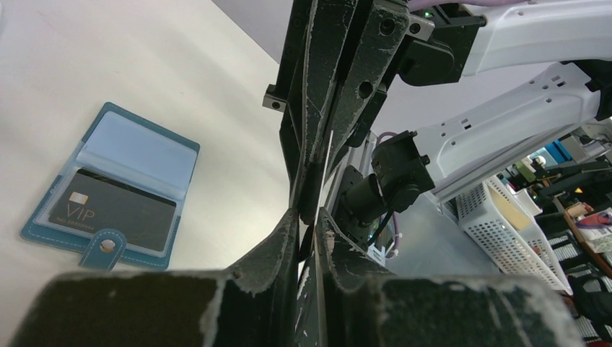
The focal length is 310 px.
Please tell me the depth of the point at x=101, y=188 as seen from the camera. I need it in meters. Round it. Format: JSON
Answer:
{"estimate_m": 0.27}
Is the point at x=380, y=332 or is the point at x=45, y=30 the farther one from the camera? Format: JSON
Answer:
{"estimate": "point at x=45, y=30"}
Along the viewing direction, how far away is the point at x=97, y=156 (meters)? Round it. Format: JSON
Answer:
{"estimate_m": 0.28}
I want to know how far the point at x=220, y=259 is from the camera. I need it in meters. Round it. Format: JSON
Answer:
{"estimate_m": 0.31}
What's the z-distance of the point at x=522, y=135 from the camera (meters)? Round it. Format: JSON
Answer:
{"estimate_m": 0.37}
Give the depth of the point at x=592, y=275 relative to the camera. I need it in meters. Round it. Format: JSON
Answer:
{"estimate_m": 2.59}
The point at x=101, y=188 and the point at x=45, y=30: distance (meters)? Round it. Format: JSON
Answer:
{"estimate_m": 0.20}
